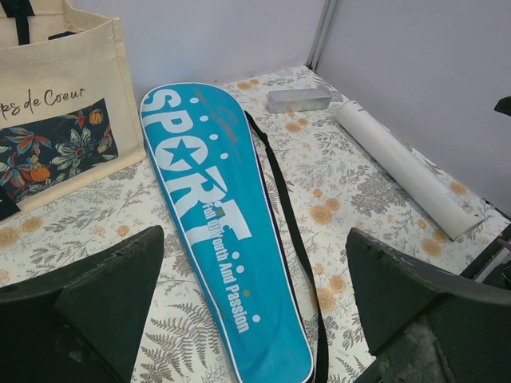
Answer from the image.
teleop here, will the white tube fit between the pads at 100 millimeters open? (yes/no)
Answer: yes
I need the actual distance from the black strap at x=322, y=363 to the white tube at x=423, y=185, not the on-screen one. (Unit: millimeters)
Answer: 412 millimeters
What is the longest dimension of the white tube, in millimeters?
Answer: 388 millimeters
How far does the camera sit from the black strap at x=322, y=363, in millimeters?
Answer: 428 millimeters
